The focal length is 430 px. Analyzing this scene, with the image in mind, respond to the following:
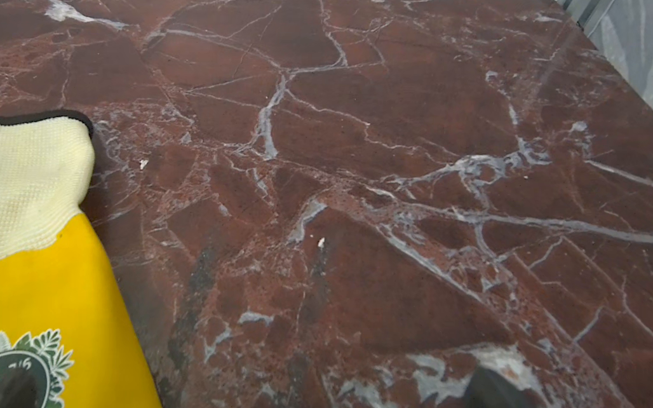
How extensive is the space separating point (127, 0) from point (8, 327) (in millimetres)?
265

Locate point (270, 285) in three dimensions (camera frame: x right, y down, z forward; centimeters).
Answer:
(-2.6, 3.3, 19.7)

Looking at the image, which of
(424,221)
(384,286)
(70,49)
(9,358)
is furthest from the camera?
(70,49)

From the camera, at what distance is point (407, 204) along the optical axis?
24.5cm

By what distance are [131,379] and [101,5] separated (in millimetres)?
279

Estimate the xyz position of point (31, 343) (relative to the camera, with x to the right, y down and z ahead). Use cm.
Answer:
(-9.6, 4.3, 13.2)

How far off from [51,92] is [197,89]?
90 mm

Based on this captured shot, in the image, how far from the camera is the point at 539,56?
36.8 centimetres

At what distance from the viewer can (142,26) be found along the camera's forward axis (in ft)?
0.96

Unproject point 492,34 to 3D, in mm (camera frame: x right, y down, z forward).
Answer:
(135, -135, 376)

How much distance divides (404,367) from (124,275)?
0.12m

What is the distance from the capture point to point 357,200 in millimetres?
239

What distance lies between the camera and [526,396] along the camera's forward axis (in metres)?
0.20

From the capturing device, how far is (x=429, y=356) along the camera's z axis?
19.8cm

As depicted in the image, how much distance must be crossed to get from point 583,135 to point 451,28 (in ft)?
0.41

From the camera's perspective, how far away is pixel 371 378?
7.32 inches

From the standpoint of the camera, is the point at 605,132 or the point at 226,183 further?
the point at 605,132

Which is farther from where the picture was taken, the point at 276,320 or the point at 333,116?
the point at 333,116

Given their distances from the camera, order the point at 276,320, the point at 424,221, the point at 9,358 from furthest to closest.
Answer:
the point at 424,221
the point at 276,320
the point at 9,358

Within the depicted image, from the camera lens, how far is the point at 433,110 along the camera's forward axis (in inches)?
11.76

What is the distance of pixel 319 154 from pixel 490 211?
9.5 cm

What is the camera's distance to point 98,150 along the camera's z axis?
8.54 inches
